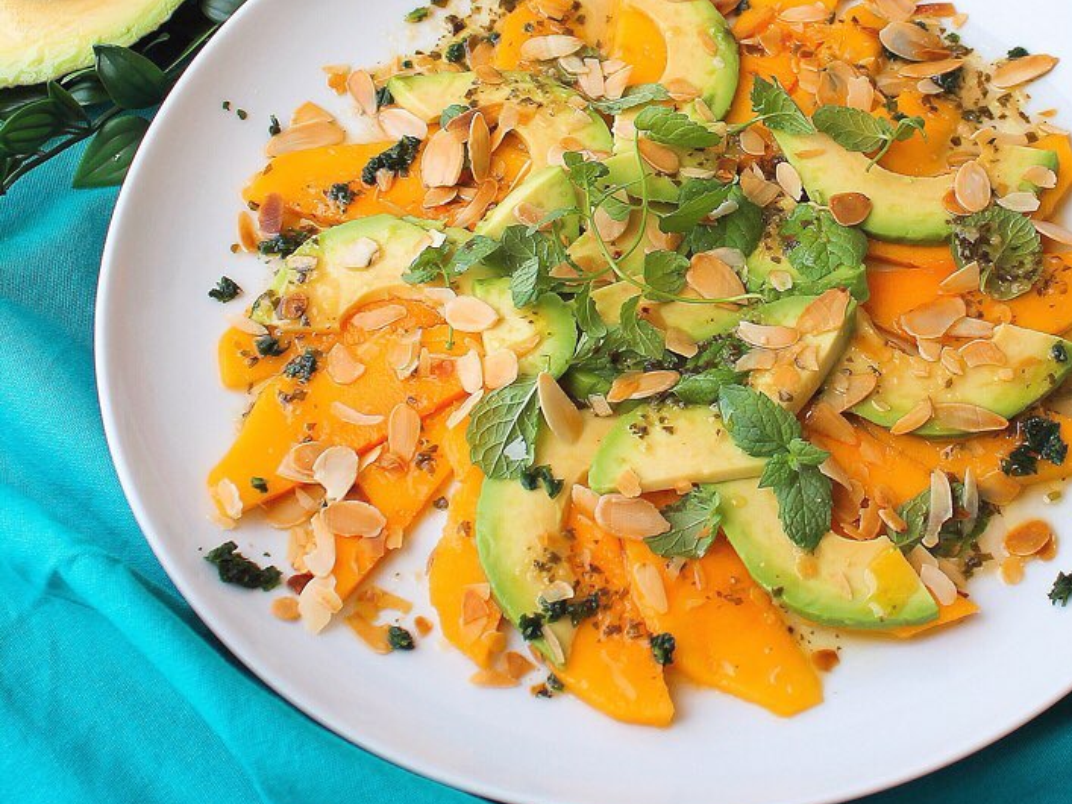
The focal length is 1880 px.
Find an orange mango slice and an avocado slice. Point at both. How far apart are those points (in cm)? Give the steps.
Orange mango slice: pixel (613, 639), depth ≈ 47.7 cm
Avocado slice: pixel (895, 188), depth ≈ 51.5 cm
Difference across the image ≈ 13.8 cm
Depth difference = 51.5 − 47.7 = 3.8 cm
Distance = √(difference across the image² + depth difference²) = √(13.8² + 3.8²) = 14.3 cm
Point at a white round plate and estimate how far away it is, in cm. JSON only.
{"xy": [869, 683], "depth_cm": 48.1}
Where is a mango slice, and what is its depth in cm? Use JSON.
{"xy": [725, 630], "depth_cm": 47.8}
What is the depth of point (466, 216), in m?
0.523
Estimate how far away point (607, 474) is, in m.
0.480
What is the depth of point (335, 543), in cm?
48.9
